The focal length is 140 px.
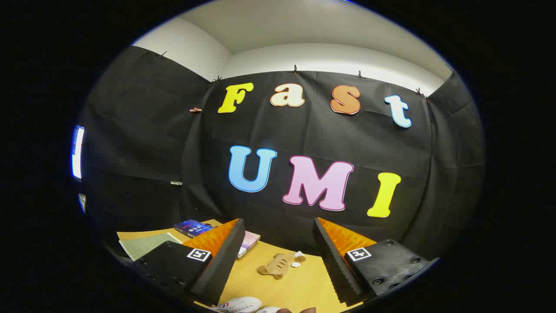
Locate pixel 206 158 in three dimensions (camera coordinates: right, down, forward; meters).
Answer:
(-0.604, -0.034, 1.022)

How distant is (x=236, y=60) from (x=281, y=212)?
1951 millimetres

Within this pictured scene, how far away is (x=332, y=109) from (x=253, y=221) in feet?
3.09

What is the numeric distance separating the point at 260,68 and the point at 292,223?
1.52 m

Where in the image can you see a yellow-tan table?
[295,287]

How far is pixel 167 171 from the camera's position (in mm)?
884

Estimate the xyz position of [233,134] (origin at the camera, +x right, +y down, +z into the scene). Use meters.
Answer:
(-0.357, -0.229, 0.971)

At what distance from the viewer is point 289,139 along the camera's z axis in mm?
830

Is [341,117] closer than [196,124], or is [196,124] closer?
[341,117]

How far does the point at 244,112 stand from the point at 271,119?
0.25 metres

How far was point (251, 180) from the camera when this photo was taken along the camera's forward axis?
0.86 m

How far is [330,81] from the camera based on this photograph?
2.627ft

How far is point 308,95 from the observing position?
834 millimetres

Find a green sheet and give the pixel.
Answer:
(146, 246)

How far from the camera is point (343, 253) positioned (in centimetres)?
7.3

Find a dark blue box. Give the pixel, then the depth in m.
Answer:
(193,227), 0.610 m

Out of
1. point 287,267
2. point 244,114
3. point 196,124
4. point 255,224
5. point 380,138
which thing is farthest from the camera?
point 196,124

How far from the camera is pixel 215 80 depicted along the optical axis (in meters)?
1.21

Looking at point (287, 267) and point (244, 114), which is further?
point (244, 114)

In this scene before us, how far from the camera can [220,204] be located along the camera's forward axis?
3.053 ft
